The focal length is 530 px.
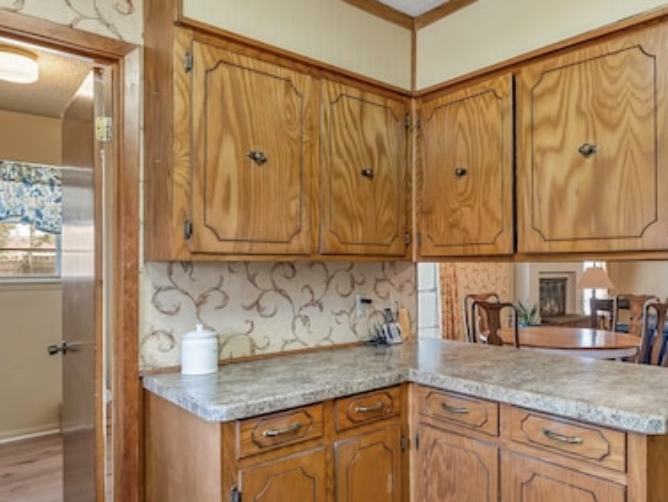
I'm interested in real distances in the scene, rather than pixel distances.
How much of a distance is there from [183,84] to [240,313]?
2.97ft

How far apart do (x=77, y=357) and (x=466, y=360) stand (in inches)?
65.3

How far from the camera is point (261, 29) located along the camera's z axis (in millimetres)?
2107

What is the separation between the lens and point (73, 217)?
265cm

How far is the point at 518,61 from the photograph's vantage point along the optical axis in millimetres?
2063

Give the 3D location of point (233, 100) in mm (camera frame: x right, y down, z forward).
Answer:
(-342, -534, 2026)

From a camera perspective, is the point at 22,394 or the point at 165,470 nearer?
the point at 165,470

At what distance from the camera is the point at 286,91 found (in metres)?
2.14

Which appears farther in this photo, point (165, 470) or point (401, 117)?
point (401, 117)

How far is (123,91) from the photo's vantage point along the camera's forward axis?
2.14m

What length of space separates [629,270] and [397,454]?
356 inches

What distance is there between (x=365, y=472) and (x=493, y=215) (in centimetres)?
113

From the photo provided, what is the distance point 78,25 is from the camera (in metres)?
2.05

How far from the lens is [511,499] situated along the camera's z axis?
1.60 metres

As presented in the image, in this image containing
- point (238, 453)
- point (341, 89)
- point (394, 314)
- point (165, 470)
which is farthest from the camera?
point (394, 314)

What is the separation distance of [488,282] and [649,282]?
409 centimetres

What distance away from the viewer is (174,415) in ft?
6.11

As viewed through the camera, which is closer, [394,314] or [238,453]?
[238,453]

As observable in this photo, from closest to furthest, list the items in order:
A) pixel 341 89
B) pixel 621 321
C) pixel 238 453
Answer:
pixel 238 453 < pixel 341 89 < pixel 621 321

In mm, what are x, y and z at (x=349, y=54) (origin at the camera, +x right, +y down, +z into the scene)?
(85, -838, 2348)

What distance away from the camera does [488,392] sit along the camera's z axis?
1664 millimetres

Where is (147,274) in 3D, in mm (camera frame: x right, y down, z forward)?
(-670, 92, 2122)

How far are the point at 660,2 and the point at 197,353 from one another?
197 centimetres
